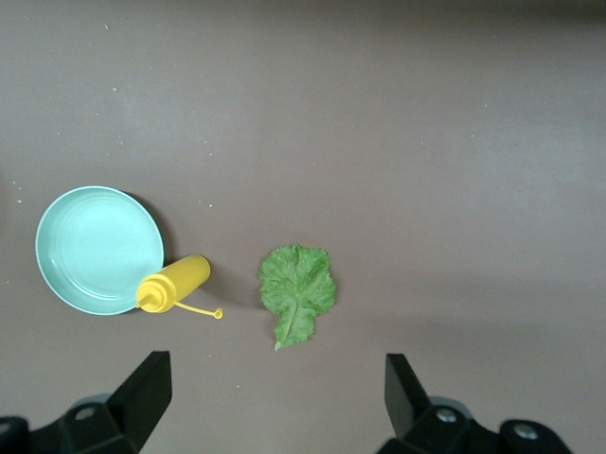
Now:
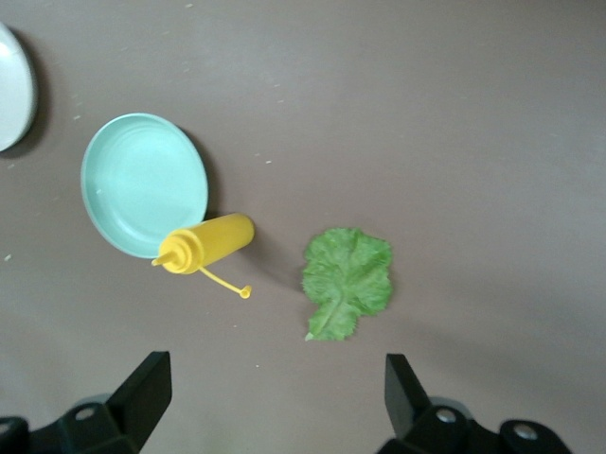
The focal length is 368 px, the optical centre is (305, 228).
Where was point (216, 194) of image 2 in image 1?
[169, 242]
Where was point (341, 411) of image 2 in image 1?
[319, 404]
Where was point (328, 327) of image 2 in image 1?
[291, 333]
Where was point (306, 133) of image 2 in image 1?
[237, 176]
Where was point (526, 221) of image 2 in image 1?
[421, 209]
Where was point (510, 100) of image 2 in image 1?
[386, 123]
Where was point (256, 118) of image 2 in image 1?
[192, 171]
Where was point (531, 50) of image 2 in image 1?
[391, 86]
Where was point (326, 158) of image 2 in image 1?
[258, 192]
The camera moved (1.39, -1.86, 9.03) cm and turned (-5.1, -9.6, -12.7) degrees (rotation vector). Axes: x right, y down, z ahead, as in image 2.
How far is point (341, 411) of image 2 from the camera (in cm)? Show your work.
In image 1: (319, 404)
Lens distortion: small
Without the rotation = (319, 404) rotated by (5.1, 9.6, 12.7) degrees = (345, 373)
Parallax in y = 373 - 411 = -38 px
Pixels from centre = 373 - 228 = 145 px
Depth = (focal length * move down - pixels from centre * move ahead) / parallax = (368 * (-1.86) - 145 * 9.03) / (-38) = (-684.48 - 1309.35) / (-38) = -1993.83 / (-38) = 52.5 cm
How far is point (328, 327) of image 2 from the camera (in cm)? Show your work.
In image 1: (291, 333)
Lens distortion: small
Without the rotation = (291, 333) rotated by (5.1, 9.6, 12.7) degrees = (333, 300)
Parallax in y = 300 - 327 = -27 px
Pixels from centre = 300 - 228 = 72 px
Depth = (focal length * move down - pixels from centre * move ahead) / parallax = (368 * (-1.86) - 72 * 9.03) / (-27) = (-684.48 - 650.16) / (-27) = -1334.64 / (-27) = 49.4 cm
